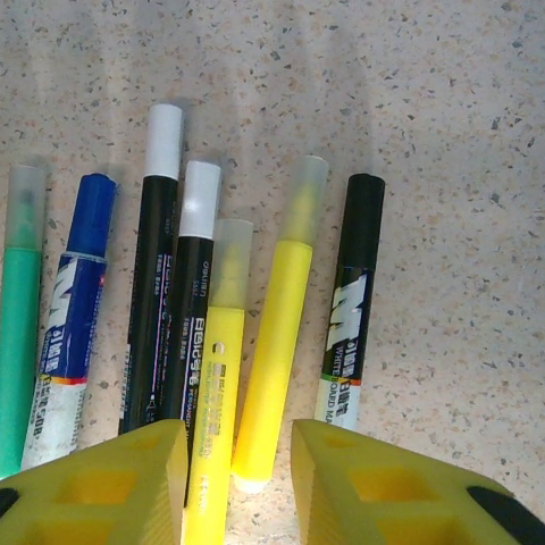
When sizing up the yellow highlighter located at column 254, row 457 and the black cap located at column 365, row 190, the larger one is the yellow highlighter.
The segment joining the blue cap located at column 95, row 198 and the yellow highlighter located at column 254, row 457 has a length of 12 centimetres.
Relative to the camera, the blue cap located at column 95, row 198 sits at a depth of 18 centimetres.
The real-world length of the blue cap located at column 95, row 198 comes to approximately 3 centimetres.
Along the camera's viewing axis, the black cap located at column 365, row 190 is 17 centimetres out.
